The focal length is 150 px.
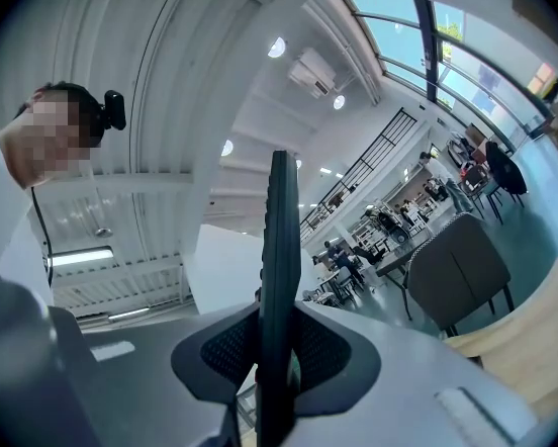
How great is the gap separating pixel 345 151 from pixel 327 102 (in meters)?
2.032

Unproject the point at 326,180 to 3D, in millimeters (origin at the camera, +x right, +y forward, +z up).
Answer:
(2090, 6518, 1929)

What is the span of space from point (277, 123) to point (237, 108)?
15.818 feet

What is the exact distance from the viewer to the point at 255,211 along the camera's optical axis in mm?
8611

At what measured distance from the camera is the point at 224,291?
283.3cm

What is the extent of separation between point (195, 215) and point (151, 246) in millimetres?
1130

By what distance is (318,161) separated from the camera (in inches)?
250.39

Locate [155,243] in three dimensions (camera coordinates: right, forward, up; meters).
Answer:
(-2.029, 2.101, -0.312)

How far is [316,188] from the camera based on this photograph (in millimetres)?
6905

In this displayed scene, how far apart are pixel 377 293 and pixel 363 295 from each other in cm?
47.9

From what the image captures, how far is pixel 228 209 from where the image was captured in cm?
756.9

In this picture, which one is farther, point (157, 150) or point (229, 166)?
point (229, 166)

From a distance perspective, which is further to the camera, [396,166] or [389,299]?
[396,166]

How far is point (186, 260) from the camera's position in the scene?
2441 mm

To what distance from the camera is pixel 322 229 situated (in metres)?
6.648

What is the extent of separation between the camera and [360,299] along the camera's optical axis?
274.3 centimetres

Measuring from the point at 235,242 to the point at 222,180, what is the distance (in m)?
3.256

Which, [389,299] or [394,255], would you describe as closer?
[394,255]

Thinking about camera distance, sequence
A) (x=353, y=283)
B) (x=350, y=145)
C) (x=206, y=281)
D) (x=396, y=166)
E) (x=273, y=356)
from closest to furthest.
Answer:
(x=273, y=356) → (x=206, y=281) → (x=353, y=283) → (x=396, y=166) → (x=350, y=145)

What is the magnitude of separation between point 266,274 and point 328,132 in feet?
23.358

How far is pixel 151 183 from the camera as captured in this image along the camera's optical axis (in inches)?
50.20

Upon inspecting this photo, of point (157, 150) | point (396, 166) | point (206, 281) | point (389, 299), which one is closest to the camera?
point (157, 150)

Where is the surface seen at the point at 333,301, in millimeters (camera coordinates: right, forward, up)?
(1375, 3492, -1997)
